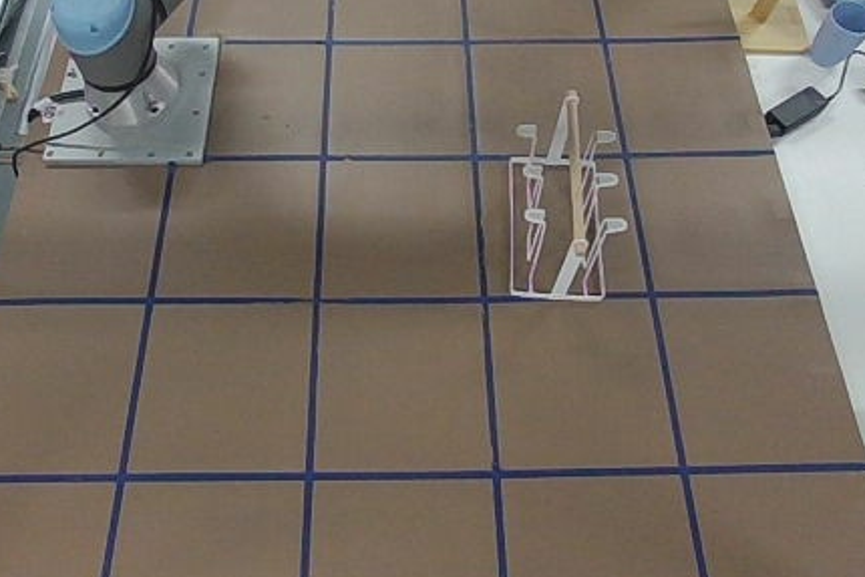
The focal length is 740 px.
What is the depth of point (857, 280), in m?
1.154
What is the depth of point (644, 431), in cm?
97.1
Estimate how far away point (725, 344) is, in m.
1.025
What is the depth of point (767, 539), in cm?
90.3
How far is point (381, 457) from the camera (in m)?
0.956
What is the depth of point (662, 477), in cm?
94.1
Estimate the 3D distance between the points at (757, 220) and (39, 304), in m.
1.063
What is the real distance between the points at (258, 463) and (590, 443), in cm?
42.9
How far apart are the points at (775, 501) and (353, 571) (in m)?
0.530
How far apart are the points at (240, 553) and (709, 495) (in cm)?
58.5
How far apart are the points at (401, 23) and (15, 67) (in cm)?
154.7
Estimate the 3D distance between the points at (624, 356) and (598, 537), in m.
0.236
